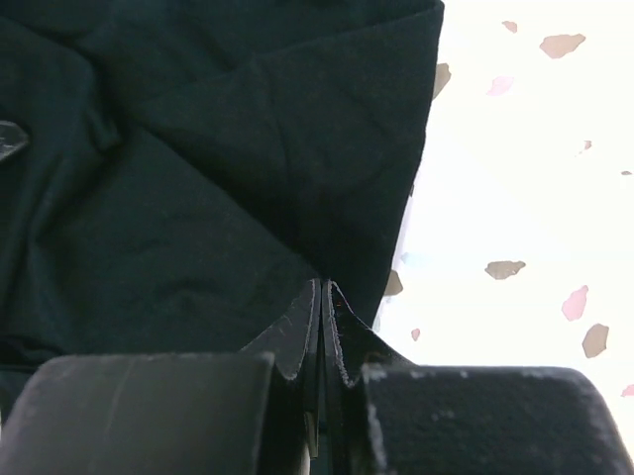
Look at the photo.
1. Estimate depth: the spot at pixel (x=376, y=121).
A. 12 centimeters
B. 19 centimeters
C. 8 centimeters
B
2. what is distance of the spot at pixel (x=359, y=119) to the camera
A. 84 centimeters
B. 40 centimeters
C. 19 centimeters
C
3. Estimate depth: the spot at pixel (x=271, y=58).
A. 19 centimeters
B. 40 centimeters
A
4. Which one is closer up, the spot at pixel (x=477, y=62) or the spot at pixel (x=332, y=277)?
A. the spot at pixel (x=477, y=62)
B. the spot at pixel (x=332, y=277)
A
5. Where along the depth axis is the spot at pixel (x=560, y=85), counting from the camera?
A. 10 centimeters
B. 18 centimeters
B
6. How much distance separates the camera from the spot at pixel (x=428, y=236)?
A. 20 centimeters
B. 188 centimeters
C. 43 centimeters
D. 90 centimeters
A
